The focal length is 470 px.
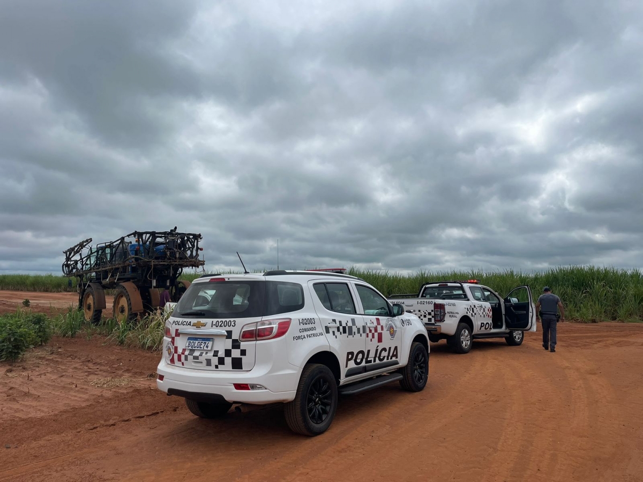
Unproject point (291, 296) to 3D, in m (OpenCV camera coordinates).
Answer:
(-0.34, 0.63, 5.34)

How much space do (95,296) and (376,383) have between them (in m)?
11.6

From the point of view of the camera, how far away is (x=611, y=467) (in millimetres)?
4395

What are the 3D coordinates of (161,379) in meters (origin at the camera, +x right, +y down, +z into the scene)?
(-1.82, 1.58, 5.36)

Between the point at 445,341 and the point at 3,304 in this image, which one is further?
the point at 3,304

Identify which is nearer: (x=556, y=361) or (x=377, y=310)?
(x=377, y=310)

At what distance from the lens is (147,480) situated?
4.26 metres

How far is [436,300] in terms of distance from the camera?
11180 mm

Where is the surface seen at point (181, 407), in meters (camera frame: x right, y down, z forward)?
(-2.00, 2.39, 6.80)

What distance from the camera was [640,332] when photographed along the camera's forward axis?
15883 millimetres

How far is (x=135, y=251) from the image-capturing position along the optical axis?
13359 millimetres

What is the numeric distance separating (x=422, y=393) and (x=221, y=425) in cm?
319

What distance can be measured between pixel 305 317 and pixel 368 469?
167 centimetres

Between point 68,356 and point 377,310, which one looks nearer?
point 377,310

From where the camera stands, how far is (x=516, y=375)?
28.4 ft

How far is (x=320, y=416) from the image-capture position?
5.36 metres

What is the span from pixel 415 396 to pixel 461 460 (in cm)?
268

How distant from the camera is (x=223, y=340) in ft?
16.3

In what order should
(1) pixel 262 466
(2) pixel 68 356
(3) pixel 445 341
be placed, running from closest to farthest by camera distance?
1. (1) pixel 262 466
2. (2) pixel 68 356
3. (3) pixel 445 341

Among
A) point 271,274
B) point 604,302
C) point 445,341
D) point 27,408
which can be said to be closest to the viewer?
point 271,274

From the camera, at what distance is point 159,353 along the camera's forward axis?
1038 cm

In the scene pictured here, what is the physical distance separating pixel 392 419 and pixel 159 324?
7.13 meters

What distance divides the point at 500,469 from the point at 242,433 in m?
2.82
